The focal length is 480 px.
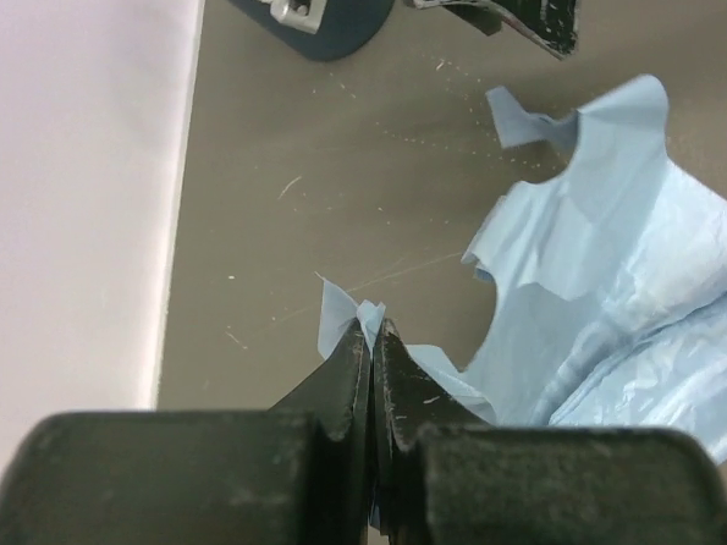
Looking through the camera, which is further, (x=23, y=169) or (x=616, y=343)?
(x=23, y=169)

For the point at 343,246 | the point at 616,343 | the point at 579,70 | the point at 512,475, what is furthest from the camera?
the point at 343,246

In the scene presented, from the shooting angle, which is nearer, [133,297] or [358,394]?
[358,394]

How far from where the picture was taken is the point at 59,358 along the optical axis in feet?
1.870

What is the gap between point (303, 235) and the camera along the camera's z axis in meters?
0.554

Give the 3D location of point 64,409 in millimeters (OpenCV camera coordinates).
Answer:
(-359, 165, 573)

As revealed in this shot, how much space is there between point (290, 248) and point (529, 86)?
307mm

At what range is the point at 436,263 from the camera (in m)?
0.462

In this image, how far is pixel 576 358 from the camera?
345 millimetres

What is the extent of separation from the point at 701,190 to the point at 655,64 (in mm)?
121

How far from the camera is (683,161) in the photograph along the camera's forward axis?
367 mm

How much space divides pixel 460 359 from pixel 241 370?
10.79 inches

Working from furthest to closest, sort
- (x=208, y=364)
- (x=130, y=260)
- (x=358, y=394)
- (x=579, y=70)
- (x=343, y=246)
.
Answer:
1. (x=130, y=260)
2. (x=208, y=364)
3. (x=343, y=246)
4. (x=579, y=70)
5. (x=358, y=394)

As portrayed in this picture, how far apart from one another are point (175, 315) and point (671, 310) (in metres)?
0.571

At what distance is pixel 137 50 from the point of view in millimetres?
668

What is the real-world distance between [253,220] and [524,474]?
0.593 meters

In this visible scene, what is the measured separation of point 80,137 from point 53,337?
0.819ft

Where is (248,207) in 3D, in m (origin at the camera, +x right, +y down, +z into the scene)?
(-0.146, -0.083, 0.607)

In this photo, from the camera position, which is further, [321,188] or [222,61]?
[222,61]

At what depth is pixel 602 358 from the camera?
0.334 metres

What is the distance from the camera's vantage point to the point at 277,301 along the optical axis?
560 millimetres

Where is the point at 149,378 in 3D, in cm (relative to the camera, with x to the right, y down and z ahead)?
(-29.3, 14.5, 65.5)

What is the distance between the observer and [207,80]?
69.3 cm
